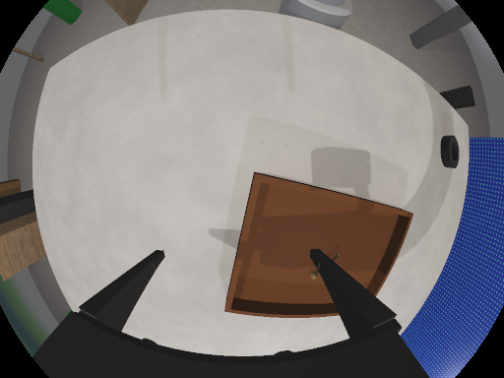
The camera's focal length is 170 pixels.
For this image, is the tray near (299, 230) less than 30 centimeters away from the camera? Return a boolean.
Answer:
True
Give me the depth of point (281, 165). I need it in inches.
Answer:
Roughly 5.8 inches.
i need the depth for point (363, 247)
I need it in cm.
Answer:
It's about 16.1 centimeters away.
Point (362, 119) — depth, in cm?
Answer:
I'd say 14.2 centimeters.
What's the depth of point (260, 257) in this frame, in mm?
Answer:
Approximately 159 millimeters.
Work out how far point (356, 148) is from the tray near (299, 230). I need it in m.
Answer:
Around 0.099 meters, point to point.
